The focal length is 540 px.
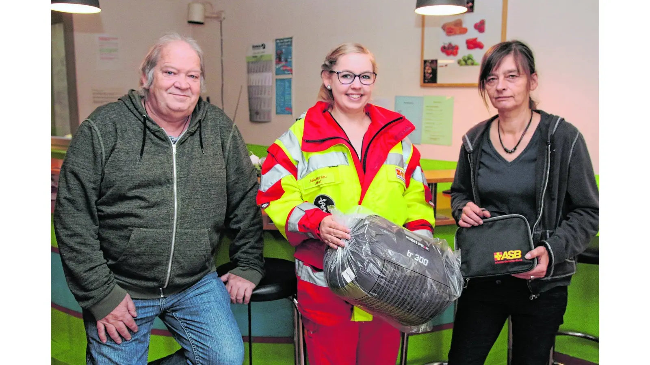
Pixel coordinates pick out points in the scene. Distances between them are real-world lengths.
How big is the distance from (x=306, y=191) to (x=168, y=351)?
115 centimetres

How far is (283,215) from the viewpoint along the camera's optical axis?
165cm

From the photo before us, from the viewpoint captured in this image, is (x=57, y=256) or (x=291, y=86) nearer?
(x=57, y=256)

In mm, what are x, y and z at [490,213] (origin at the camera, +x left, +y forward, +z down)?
(-542, 1760, 101)

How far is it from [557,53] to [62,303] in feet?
9.69

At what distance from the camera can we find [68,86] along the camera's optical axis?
5.47m

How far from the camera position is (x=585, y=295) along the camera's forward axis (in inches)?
105

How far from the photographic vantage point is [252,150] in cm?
534

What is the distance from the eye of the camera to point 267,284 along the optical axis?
6.23 ft

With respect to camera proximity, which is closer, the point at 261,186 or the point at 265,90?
the point at 261,186

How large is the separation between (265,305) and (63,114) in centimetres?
429

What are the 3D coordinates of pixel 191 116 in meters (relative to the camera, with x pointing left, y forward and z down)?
(0.44, 1.79, -0.22)

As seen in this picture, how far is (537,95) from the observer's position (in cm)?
314

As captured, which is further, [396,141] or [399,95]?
[399,95]

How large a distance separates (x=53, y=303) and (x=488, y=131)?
221 cm

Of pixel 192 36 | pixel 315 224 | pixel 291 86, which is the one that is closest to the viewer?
pixel 315 224

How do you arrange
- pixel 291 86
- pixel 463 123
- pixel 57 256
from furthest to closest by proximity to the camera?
1. pixel 291 86
2. pixel 463 123
3. pixel 57 256

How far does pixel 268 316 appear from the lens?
229cm

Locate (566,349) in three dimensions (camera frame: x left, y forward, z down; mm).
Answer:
(-1250, 2785, 866)

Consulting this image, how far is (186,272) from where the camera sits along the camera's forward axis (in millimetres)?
1736

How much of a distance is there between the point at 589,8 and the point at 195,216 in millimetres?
2419

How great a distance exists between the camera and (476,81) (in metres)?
3.52

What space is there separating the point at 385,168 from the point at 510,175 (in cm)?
40
